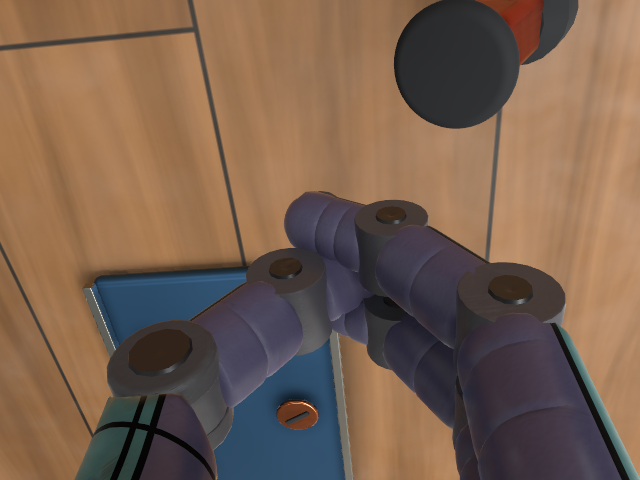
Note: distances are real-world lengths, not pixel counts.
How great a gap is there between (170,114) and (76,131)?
0.05 metres

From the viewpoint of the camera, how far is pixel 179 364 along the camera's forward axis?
6.4 centimetres

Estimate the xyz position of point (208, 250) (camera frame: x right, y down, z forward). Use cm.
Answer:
(-6.4, 0.6, 31.0)

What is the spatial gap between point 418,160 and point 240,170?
0.09 metres

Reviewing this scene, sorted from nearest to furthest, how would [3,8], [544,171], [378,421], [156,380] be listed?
1. [156,380]
2. [3,8]
3. [544,171]
4. [378,421]

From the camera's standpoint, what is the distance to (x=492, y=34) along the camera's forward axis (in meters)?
0.14

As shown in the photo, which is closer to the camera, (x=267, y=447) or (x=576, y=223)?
(x=576, y=223)

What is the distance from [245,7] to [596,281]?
0.24 meters

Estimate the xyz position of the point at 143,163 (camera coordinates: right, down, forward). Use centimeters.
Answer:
(-9.3, -4.0, 28.2)

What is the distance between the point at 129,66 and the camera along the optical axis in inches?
10.05

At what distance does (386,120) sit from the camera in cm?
26.6

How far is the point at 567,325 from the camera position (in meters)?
0.33

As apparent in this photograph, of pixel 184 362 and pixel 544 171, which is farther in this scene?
pixel 544 171

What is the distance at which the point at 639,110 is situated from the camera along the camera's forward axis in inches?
10.24

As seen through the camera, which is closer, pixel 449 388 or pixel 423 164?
pixel 449 388

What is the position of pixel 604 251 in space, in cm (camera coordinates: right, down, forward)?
(16.0, 0.6, 30.3)

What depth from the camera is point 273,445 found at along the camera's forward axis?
0.39 m

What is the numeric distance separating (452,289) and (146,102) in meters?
0.24

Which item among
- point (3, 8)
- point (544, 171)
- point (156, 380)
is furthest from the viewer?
point (544, 171)

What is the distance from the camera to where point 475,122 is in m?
0.15

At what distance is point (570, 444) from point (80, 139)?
0.28 metres

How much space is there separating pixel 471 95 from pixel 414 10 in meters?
0.11

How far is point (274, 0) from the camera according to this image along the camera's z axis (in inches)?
9.38
